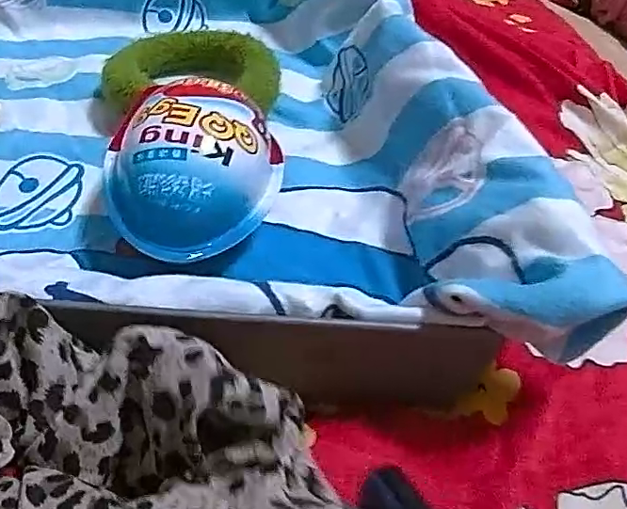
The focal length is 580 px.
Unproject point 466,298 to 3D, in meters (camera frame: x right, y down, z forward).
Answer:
(0.036, 0.009, 0.130)

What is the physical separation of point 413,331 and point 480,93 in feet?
0.317

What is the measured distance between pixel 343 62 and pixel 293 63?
0.035 m

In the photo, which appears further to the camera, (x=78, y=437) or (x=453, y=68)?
(x=453, y=68)

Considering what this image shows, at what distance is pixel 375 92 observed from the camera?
0.742ft

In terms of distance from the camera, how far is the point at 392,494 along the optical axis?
104 millimetres

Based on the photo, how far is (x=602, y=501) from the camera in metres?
0.140

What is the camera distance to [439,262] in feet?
0.545

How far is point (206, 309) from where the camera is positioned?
127 mm

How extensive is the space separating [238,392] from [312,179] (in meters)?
0.128

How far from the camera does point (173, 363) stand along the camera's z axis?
105mm

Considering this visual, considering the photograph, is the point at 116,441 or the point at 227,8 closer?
the point at 116,441

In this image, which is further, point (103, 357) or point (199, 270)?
point (199, 270)

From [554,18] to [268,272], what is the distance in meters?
0.379

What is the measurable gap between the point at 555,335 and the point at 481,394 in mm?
42

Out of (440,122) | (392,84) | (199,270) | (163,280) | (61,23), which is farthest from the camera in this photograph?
(61,23)

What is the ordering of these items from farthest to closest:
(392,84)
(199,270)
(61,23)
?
(61,23) → (392,84) → (199,270)

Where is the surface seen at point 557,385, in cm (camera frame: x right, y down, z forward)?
(7.7, 3.7, 16.4)

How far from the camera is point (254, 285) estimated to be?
136mm

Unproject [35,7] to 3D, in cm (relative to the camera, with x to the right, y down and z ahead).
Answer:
(-14.1, -13.9, 26.8)

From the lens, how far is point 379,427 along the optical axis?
149mm

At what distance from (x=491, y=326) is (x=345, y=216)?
0.266ft

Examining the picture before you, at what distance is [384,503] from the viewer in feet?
0.341
